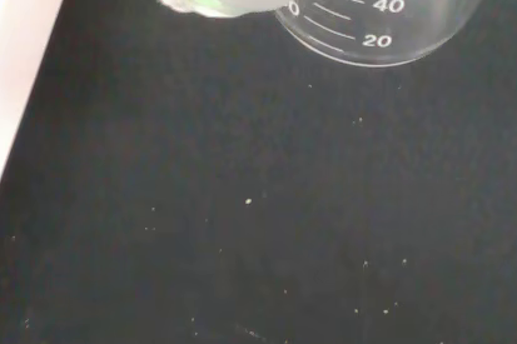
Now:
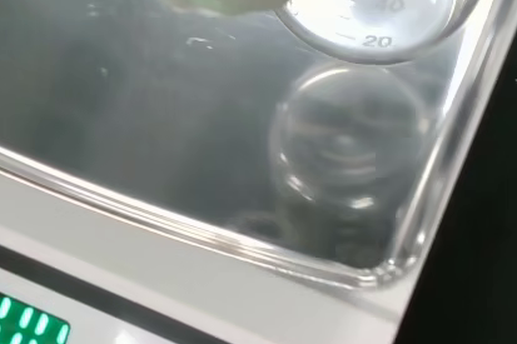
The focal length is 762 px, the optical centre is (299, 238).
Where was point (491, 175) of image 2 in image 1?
[79, 56]
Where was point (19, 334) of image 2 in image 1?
out of view
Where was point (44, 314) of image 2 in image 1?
out of view
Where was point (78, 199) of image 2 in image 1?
out of view
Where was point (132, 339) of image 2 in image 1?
out of view
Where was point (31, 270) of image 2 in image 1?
out of view
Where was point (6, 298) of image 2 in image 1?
out of view
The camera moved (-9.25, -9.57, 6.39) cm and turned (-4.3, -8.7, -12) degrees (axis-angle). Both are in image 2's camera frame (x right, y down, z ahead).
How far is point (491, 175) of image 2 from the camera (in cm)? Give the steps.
Match in image 1: (79, 56)
Lens distortion: small
With the camera's turn undone = (79, 56) rotated by (4.3, 8.7, 12) degrees = (244, -29)
Shift in x = 244 - 491 = -247 px
Pixels from centre = 244 - 299 = -55 px
Depth = (focal length * move right - pixels from centre * move ahead) / shift = (762 * (-9.25) - (-55) * 6.39) / (-247) = (-7048.5 - (-351.45)) / (-247) = -6697.05 / (-247) = 27.1 cm
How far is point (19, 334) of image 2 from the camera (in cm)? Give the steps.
Match in image 1: out of view, so can't triangulate
Depth by eye ~ 21.5 cm
